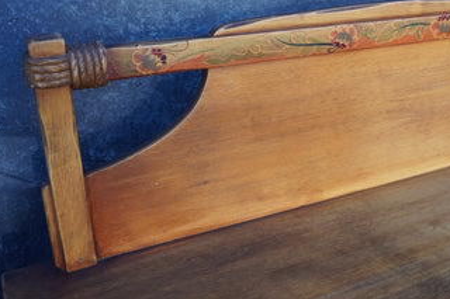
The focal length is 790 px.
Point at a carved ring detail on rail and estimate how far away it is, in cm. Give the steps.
Pixel: (69, 68)
Edge pixels: (26, 75), (106, 62)
Size in the image = √((106 - 26)² + (75 - 62)²) = 81 px
Actual size ≈ 10.8 cm
Depth = focal length · actual size / size in the image = 790 · 10.8 / 81 = 105.3 cm
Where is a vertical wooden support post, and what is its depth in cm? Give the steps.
Pixel: (62, 167)
Edge pixels: (48, 35), (76, 268)
Size in the image = √((76 - 48)² + (268 - 35)²) = 235 px
Actual size ≈ 32.1 cm
Depth = focal length · actual size / size in the image = 790 · 32.1 / 235 = 107.9 cm
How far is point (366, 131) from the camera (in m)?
1.30
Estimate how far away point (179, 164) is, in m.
1.15
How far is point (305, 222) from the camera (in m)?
1.23
